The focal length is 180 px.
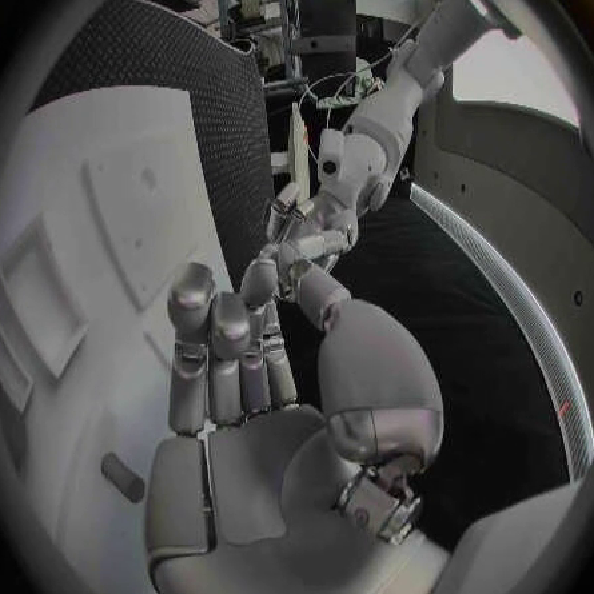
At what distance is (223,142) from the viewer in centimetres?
22.7

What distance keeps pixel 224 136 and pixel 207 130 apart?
0.054 meters

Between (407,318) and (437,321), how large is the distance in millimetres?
169

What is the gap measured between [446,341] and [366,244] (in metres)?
0.805

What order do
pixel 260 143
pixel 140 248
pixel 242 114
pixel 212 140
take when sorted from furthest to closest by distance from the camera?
pixel 260 143 > pixel 242 114 > pixel 212 140 > pixel 140 248

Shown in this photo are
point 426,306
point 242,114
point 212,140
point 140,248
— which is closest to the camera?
point 140,248

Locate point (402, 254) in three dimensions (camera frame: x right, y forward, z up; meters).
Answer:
(0.763, 1.148, 0.252)

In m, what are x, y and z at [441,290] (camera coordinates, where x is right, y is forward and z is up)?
(0.870, 0.870, 0.038)

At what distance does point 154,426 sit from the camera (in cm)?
11.1

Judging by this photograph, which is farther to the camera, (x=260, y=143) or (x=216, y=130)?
(x=260, y=143)

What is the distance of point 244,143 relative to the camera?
30.3cm

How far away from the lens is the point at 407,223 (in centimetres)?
148.4

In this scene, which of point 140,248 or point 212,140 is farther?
point 212,140

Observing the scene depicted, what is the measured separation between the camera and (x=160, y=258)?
0.132 m

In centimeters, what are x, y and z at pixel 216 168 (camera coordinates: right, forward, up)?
(-11.5, 21.7, 14.8)

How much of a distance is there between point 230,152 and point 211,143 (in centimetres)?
6.1

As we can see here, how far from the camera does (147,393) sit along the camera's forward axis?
11.3 centimetres

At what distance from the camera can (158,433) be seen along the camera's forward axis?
0.114 meters

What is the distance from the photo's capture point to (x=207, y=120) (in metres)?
0.178

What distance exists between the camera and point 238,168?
0.288m

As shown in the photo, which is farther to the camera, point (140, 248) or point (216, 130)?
point (216, 130)

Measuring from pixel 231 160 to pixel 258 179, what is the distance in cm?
14.7

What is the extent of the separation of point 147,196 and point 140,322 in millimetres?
84
